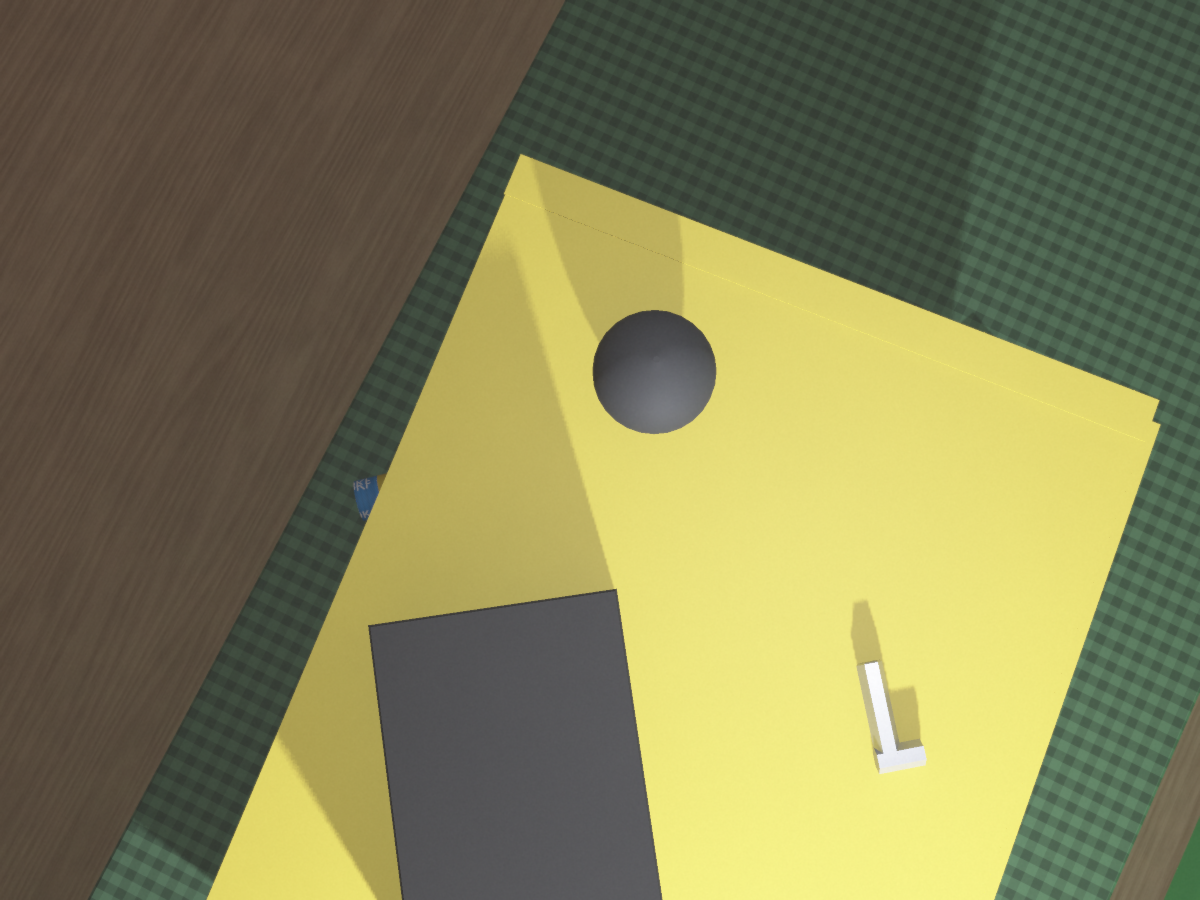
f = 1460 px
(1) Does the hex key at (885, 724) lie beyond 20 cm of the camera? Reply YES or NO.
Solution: YES.
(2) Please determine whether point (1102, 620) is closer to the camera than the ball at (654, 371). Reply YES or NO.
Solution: NO.
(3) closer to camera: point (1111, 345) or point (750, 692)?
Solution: Point (750, 692).
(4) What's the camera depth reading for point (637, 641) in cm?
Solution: About 53.0 cm.
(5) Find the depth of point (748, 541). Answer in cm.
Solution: About 53.5 cm.
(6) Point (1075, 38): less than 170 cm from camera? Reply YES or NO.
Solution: YES.
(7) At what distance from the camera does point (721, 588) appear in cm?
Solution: About 53.3 cm.
